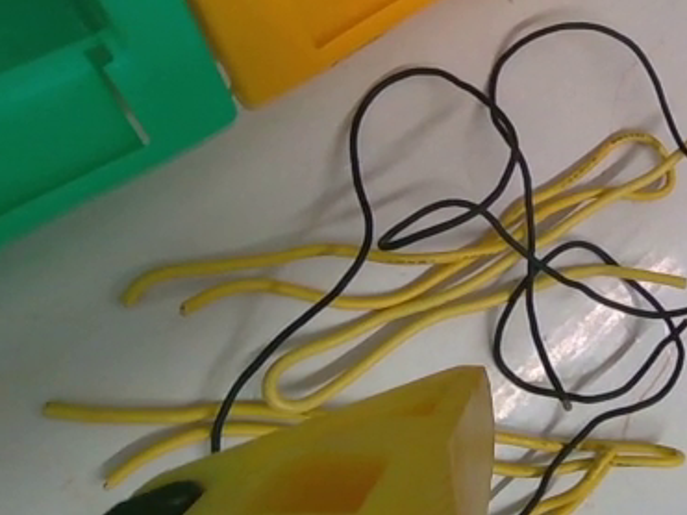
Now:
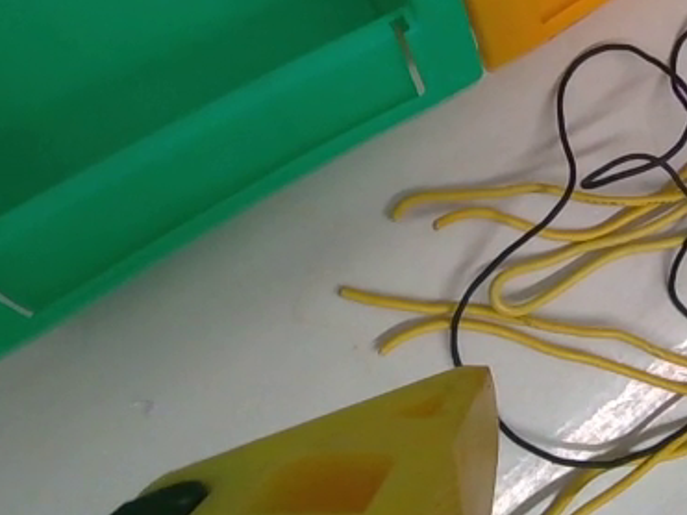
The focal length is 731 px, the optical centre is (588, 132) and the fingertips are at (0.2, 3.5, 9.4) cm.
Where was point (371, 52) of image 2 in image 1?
[51, 94]
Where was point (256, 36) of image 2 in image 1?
out of view
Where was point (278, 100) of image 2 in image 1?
out of view
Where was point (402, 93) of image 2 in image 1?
[119, 143]
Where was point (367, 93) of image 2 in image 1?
[61, 147]
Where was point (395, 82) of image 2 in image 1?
[105, 130]
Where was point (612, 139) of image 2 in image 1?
[419, 184]
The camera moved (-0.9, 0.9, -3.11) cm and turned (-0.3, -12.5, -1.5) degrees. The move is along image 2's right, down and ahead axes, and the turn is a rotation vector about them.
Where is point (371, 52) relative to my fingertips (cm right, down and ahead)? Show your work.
In image 1: (51, 94)
Lens distortion: small
Corrected for the turn = (51, 94) rotated by (0.3, 12.5, 1.5) degrees = (266, 84)
Disparity in x = 266 - 371 = -105 px
Pixels from centre = 266 - 588 = -322 px
Depth = (focal length * move right - pixels from centre * move ahead) / disparity = (731 * (-0.9) - (-322) * (-3.11)) / (-105) = (-657.9 - 1001.42) / (-105) = -1659.32 / (-105) = 15.8 cm
Right of the camera = (x - centre x) * depth / focal length = (371 - 588) * 15.8 / 731 = -4.7 cm
Down from the camera = (y - centre y) * depth / focal length = (52 - 132) * 15.8 / 731 = -1.7 cm
From the fingertips = (right, down, depth) - fingertips = (-4.7, -1.7, 15.8) - (0.2, 3.5, 9.4) = (-4.9, -5.2, 6.4) cm
Between the fingers? no
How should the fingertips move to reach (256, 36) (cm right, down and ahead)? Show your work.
In image 1: out of view, so can't triangulate
Depth ~ 18.8 cm
Right of the camera = (x - centre x) * depth / focal length = (256 - 588) * 18.8 / 731 = -8.5 cm
Down from the camera = (y - centre y) * depth / focal length = (36 - 132) * 18.8 / 731 = -2.5 cm
From the fingertips = (right, down, depth) - fingertips = (-8.5, -2.5, 18.8) - (0.2, 3.5, 9.4) = (-8.7, -6.0, 9.4) cm
Between the fingers? no
